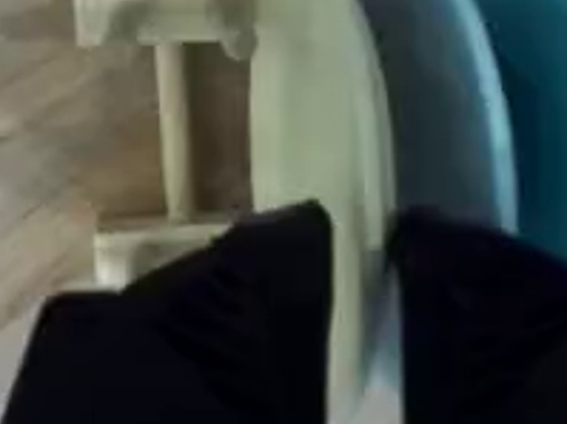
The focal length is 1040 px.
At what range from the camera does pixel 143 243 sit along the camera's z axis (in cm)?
29.5

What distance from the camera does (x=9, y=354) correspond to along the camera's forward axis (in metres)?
0.315

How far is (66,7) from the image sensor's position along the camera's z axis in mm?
289

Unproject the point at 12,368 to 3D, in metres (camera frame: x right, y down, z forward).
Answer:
(-0.079, 0.046, 0.317)

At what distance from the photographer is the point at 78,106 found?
29.7 centimetres

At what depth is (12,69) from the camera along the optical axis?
292mm

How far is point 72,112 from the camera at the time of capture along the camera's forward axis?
11.71 inches

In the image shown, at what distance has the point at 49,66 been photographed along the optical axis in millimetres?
293

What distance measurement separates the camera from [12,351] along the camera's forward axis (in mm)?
315

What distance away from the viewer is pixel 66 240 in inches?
12.11
